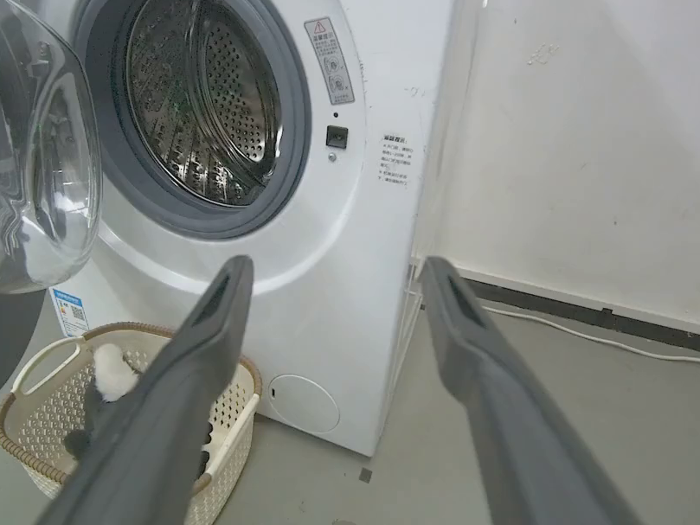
Q: camera to the point at (x=484, y=256) longer than camera to the point at (x=373, y=341)?
A: Yes.
Q: Depth reading at the point at (x=128, y=273)?
A: The point at (x=128, y=273) sits about 24.4 in away.
Q: Tell me if the point at (x=37, y=433) is beyond 9.5 in from the camera.
A: Yes.
Q: dist the point at (x=37, y=433) to the point at (x=373, y=341)?
A: Best guess: 18.4 in.
Q: Work out how much farther the point at (x=236, y=143) lies from the camera than the point at (x=330, y=515) does.
A: 11.8 in, approximately.
Q: Along the viewing direction, how far away is the point at (x=234, y=502)?
A: That's 22.9 in.
